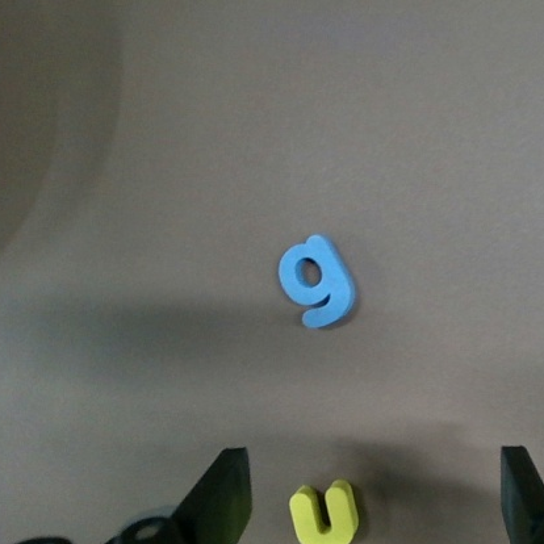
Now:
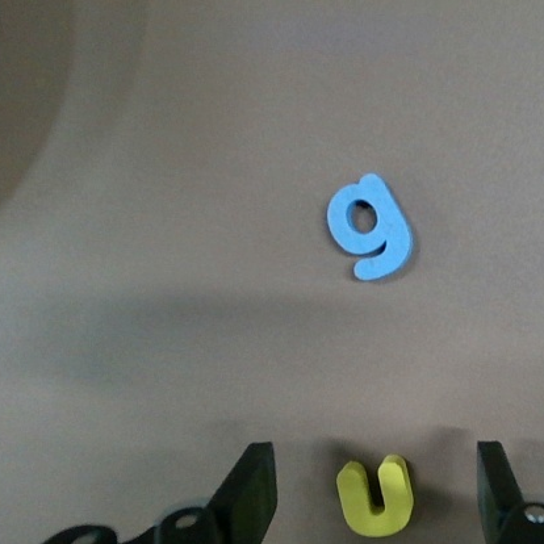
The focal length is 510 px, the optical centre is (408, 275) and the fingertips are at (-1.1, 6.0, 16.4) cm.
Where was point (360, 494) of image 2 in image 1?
[310, 515]
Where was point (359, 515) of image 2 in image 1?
[309, 534]
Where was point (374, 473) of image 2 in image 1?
[322, 497]
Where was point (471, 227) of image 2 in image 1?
[407, 280]
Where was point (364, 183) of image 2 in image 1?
[310, 243]
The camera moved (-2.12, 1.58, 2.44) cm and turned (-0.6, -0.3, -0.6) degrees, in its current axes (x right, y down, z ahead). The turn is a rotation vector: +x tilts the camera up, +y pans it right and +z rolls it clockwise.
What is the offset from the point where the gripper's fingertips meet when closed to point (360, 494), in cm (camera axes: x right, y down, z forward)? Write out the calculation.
Same point in image 1: (310, 515)
Lens distortion: small
Corrected for the turn = (310, 515) rotated by (0.6, 0.3, 0.6) degrees = (311, 507)
Shift in x = 311 - 360 = -49 px
Pixels from centre = 311 - 408 = -97 px
Depth = (focal length × move right - pixels from centre × move ahead) / shift = (510 × (-2.12) - (-97) × 2.44) / (-49) = (-1081.2 - (-236.68)) / (-49) = -844.52 / (-49) = 17.2 cm
Right of the camera = (x - centre x) × depth / focal length = (360 - 408) × 17.2 / 510 = -1.6 cm
Down from the camera = (y - centre y) × depth / focal length = (494 - 275) × 17.2 / 510 = 7.4 cm
Offset = (right, down, depth) - fingertips = (-1.6, 7.4, 17.2) - (-1.1, 6.0, 16.4) = (-0.5, 1.4, 0.8) cm
Would closing now pinch that exact spot? maybe
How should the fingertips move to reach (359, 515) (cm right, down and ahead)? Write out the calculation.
Same point in image 1: (309, 534)
Lens distortion: small
Corrected for the turn = (309, 534) rotated by (0.6, 0.3, 0.6) degrees = (310, 526)
Shift in x = 310 - 359 = -49 px
Pixels from centre = 310 - 408 = -98 px
Depth = (focal length × move right - pixels from centre × move ahead) / shift = (510 × (-2.12) - (-98) × 2.44) / (-49) = (-1081.2 - (-239.12)) / (-49) = -842.08 / (-49) = 17.2 cm
Right of the camera = (x - centre x) × depth / focal length = (359 - 408) × 17.2 / 510 = -1.7 cm
Down from the camera = (y - centre y) × depth / focal length = (515 - 275) × 17.2 / 510 = 8.1 cm
Offset = (right, down, depth) - fingertips = (-1.7, 8.1, 17.2) - (-1.1, 6.0, 16.4) = (-0.6, 2.1, 0.8) cm
Would closing now pinch that exact spot? no
